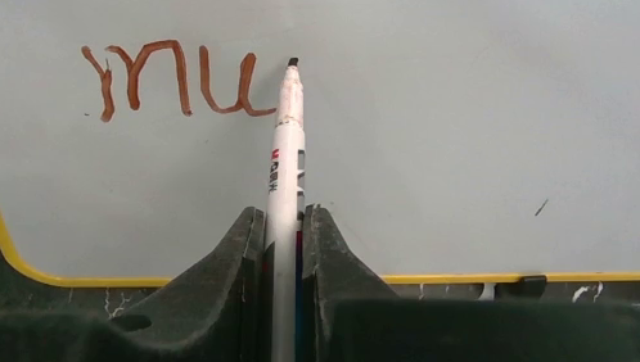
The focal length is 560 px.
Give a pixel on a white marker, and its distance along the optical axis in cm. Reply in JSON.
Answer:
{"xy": [285, 154], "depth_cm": 15.6}

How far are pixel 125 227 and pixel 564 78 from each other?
19.2cm

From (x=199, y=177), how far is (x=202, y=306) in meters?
0.153

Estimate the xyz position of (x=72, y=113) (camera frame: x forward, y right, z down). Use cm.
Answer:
(20.2, -9.1, -2.5)

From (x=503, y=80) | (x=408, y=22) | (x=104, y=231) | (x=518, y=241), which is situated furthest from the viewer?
(x=518, y=241)

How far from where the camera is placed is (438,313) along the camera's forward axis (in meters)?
0.034

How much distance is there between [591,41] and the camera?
200mm

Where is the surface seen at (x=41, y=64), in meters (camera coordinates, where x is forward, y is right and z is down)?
(0.187, -0.095, -0.040)

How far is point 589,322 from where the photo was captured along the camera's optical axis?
0.110 feet

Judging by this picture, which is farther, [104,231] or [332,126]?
[104,231]

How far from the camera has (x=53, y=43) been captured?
7.16 inches

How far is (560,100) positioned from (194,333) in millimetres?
193

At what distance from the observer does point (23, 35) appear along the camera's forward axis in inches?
7.05

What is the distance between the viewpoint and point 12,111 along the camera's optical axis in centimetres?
19.9

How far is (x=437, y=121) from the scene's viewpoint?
8.65 inches

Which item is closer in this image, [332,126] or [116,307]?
[332,126]

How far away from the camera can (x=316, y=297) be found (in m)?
0.087

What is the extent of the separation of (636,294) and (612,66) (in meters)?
0.187

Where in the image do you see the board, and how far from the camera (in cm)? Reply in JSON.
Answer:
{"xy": [566, 123], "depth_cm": 22.7}
